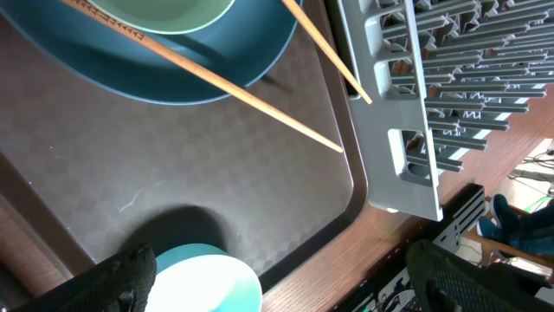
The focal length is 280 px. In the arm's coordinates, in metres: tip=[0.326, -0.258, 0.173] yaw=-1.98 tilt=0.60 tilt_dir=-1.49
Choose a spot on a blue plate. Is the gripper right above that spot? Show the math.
Blue plate: at (237, 47)
Spot straight below the gripper: (173, 161)
Offset right in the image ≈ 0.053 m
Offset up in the image ≈ 0.098 m
Image right, in the arm's axes = (cos(yaw), sin(yaw)) = (cos(-1.98), sin(-1.98)) = (-0.398, -0.917)
Image up, in the arm's axes = (-sin(yaw), cos(yaw)) = (0.917, -0.398)
Move = offset right * image right + offset up * image up = 0.053 * (-0.398, -0.917) + 0.098 * (0.917, -0.398) = (0.069, -0.088) m
Goal = tip + move = (0.326, -0.258) + (0.069, -0.088) = (0.395, -0.346) m
Length of the move = sqrt(0.069^2 + (-0.088)^2) = 0.112 m
Lined up (within 0.02 m)? 0.112 >= 0.02, so no
